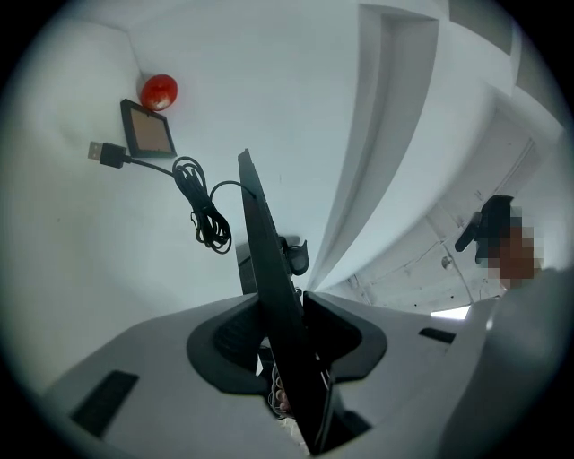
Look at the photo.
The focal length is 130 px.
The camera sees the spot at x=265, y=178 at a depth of 18.8 in.
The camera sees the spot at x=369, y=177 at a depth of 23.5 in.
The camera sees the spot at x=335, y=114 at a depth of 13.1 in.
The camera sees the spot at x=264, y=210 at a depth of 5.3 in.
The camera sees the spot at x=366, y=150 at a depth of 18.2 in.
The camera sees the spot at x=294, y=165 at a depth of 18.2 in.
